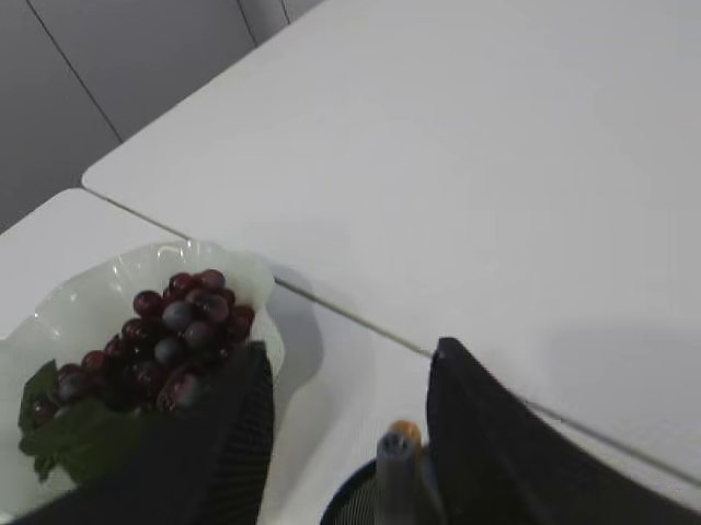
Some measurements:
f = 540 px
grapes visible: Yes
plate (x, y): (82,301)
